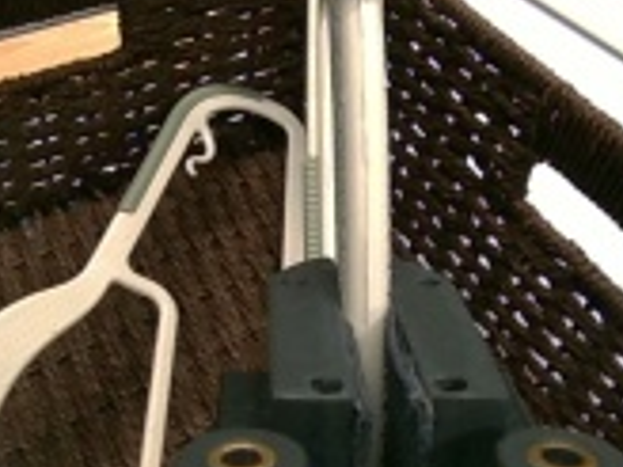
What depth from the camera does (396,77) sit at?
33.1 centimetres

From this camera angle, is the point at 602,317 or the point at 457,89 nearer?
the point at 602,317

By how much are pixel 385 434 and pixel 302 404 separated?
1.5 cm

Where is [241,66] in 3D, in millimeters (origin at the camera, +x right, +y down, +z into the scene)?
(-32, -75, 374)

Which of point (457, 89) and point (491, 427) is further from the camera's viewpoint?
point (457, 89)

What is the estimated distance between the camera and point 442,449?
78 millimetres

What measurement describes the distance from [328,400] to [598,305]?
0.219m

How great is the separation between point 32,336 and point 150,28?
148 mm

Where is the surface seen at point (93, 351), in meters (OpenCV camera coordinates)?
(-0.085, 0.046, 0.315)

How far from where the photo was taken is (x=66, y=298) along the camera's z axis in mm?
255

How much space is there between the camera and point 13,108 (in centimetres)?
32.2

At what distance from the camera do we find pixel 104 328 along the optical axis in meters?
0.322

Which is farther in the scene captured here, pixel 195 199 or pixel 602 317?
pixel 195 199

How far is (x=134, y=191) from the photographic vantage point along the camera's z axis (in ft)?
0.976

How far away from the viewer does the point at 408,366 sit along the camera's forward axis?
0.086m

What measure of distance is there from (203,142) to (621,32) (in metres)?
0.278

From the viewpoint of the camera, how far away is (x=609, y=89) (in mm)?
474
